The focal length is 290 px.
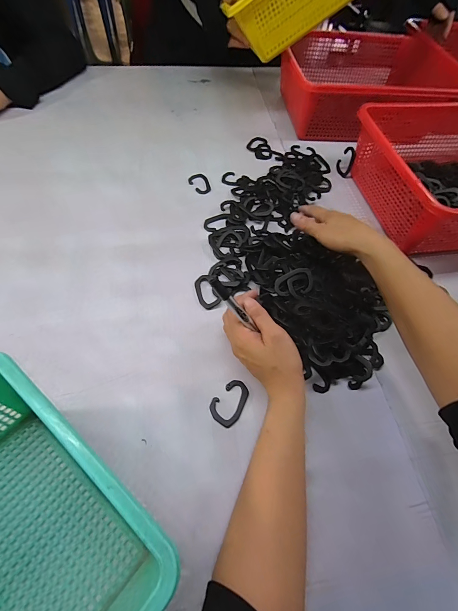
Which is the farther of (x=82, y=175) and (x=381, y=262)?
(x=82, y=175)

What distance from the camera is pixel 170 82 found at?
753 millimetres

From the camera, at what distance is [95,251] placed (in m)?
0.45

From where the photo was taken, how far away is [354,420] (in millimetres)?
343

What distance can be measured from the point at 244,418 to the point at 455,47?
4.266 ft

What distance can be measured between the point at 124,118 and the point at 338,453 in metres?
0.74

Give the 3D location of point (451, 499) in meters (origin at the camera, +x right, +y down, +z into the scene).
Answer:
(0.235, 0.204, 0.309)

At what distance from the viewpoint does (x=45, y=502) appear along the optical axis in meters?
0.28

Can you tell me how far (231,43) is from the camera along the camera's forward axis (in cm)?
61.4

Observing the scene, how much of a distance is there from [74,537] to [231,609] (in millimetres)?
154

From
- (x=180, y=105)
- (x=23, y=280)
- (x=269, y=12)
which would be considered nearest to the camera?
(x=23, y=280)

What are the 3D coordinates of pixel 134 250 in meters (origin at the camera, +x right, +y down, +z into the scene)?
(-0.146, -0.086, 0.455)

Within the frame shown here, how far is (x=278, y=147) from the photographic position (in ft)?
2.04

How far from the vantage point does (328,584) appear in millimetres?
270

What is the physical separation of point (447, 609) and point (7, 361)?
1.453ft

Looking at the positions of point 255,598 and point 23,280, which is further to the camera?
point 23,280

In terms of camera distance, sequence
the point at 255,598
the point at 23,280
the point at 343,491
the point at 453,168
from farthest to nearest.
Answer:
the point at 453,168
the point at 23,280
the point at 343,491
the point at 255,598

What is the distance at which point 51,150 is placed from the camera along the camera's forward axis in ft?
1.85

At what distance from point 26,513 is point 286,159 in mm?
663

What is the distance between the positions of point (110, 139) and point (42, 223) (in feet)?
0.84

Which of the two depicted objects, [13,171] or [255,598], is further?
[13,171]

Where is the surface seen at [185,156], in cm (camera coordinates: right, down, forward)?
(-8.6, -29.6, 58.3)

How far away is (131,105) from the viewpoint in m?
0.67
